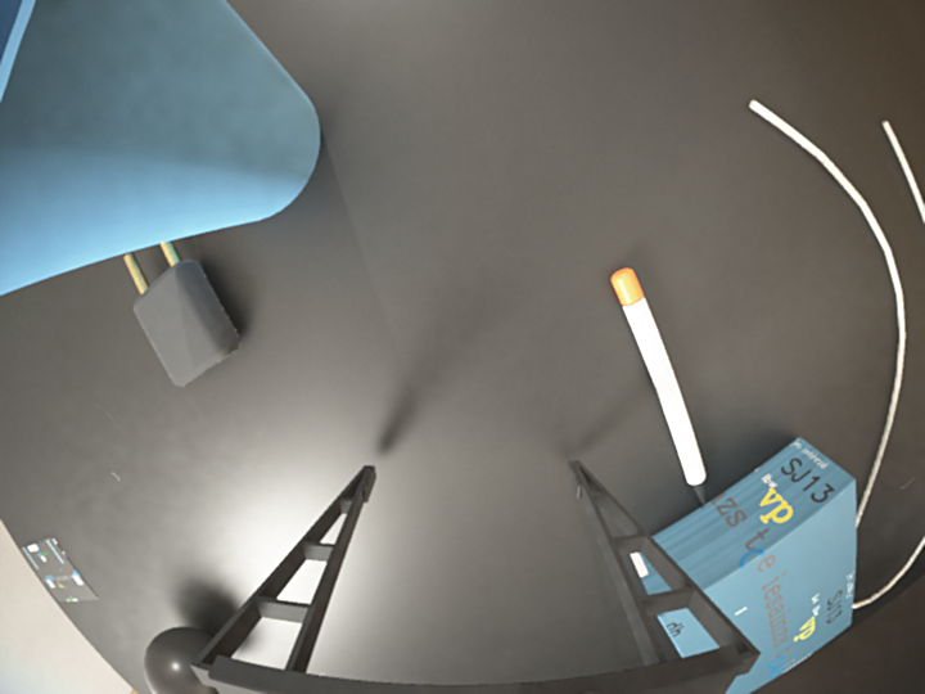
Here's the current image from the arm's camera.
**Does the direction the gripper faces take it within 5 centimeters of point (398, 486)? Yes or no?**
Yes.

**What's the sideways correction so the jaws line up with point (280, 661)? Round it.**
Left 11 centimeters.

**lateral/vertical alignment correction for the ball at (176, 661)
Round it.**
Left 15 centimeters / down 12 centimeters.

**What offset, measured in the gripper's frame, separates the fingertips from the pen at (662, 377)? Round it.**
Right 6 centimeters / up 4 centimeters / back 0 centimeters.

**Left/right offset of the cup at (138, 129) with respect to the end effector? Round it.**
Left 5 centimeters.

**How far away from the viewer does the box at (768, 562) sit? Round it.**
Around 12 centimeters.

